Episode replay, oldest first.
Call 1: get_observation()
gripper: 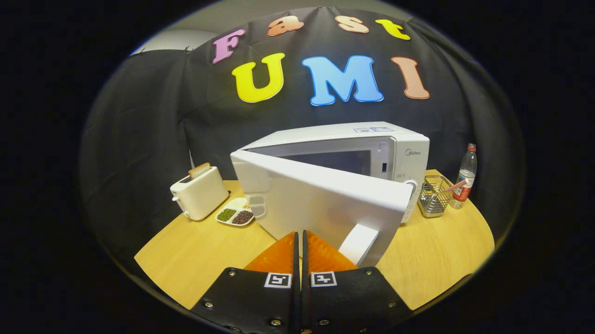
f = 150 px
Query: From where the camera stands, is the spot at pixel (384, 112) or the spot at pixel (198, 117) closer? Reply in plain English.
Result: The spot at pixel (384, 112) is closest.
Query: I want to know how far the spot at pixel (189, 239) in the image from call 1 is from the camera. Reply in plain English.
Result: Approximately 13.9 inches.
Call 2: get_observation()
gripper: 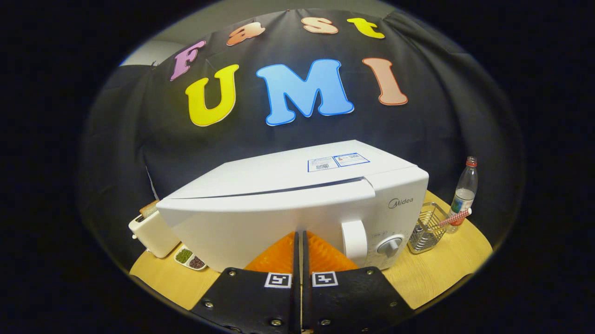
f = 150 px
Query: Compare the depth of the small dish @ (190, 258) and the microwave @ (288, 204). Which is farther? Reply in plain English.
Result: My answer is the small dish.
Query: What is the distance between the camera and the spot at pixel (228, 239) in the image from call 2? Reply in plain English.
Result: 5.9 inches, roughly.
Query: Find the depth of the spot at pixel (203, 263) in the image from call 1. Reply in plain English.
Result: 10.4 inches or so.
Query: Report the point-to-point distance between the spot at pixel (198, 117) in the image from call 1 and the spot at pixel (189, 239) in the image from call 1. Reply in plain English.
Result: About 30.7 inches.
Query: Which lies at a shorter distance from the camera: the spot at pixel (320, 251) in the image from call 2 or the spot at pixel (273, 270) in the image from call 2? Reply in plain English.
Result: The spot at pixel (273, 270) in the image from call 2 is nearer the lens.
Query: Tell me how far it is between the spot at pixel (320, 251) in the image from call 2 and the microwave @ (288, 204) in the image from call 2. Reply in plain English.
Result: The distance is about 2.0 inches.
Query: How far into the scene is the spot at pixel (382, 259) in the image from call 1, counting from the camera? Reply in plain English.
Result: 9.0 inches from the camera.
